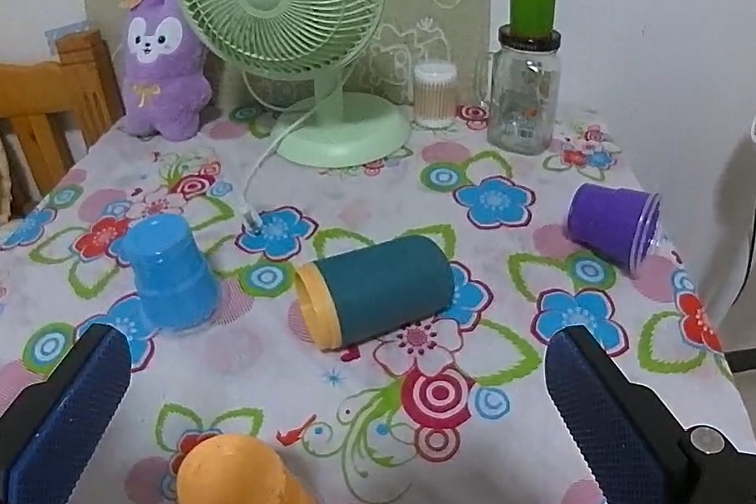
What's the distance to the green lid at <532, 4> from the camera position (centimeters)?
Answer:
49.8 cm
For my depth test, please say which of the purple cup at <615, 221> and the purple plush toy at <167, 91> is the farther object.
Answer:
the purple plush toy
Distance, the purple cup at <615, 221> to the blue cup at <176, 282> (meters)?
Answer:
0.359 m
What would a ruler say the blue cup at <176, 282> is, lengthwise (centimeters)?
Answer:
9.2 cm
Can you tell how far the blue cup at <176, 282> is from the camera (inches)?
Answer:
14.4 in
